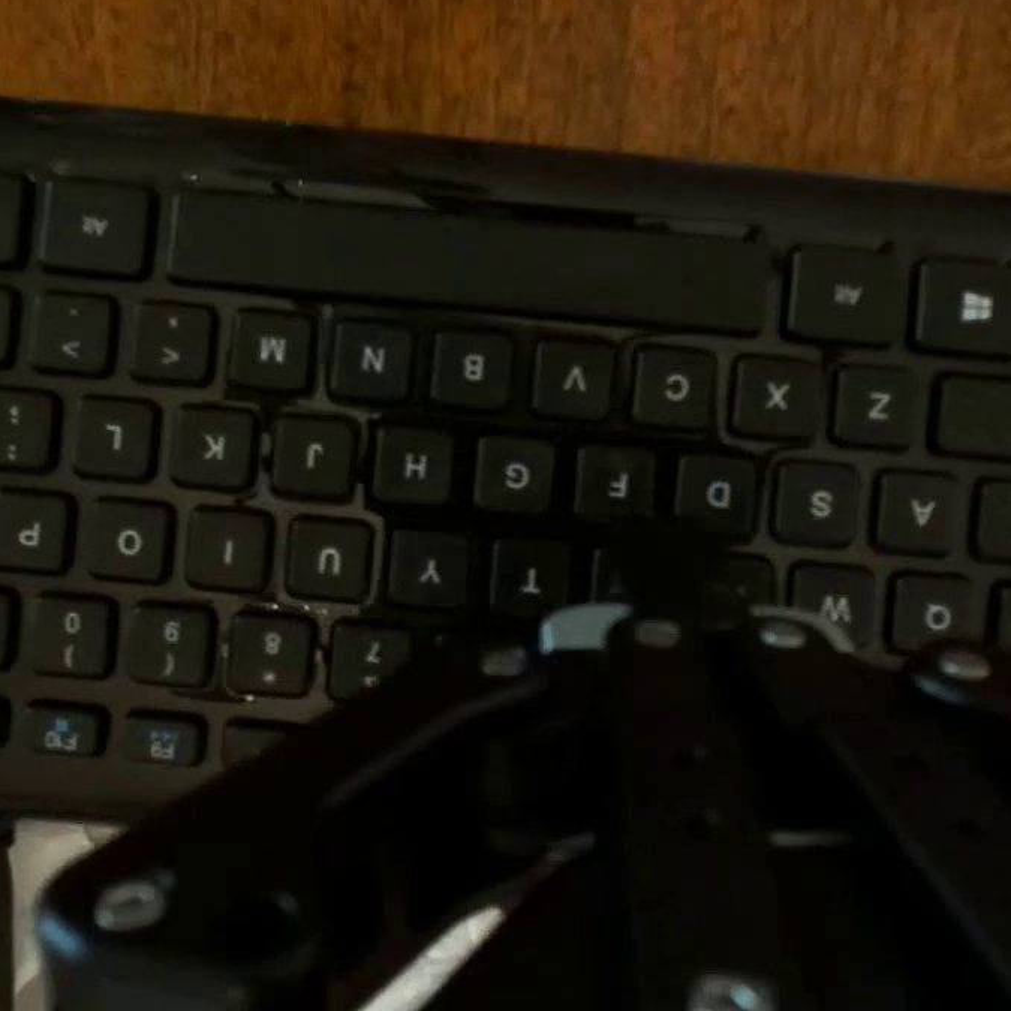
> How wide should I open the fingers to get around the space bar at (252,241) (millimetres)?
17 millimetres
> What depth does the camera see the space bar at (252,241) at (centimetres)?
20.5 centimetres
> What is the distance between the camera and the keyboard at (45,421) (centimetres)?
20.6 centimetres
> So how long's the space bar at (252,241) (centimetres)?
11.1 centimetres
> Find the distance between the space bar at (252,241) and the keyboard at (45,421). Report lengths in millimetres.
51 millimetres
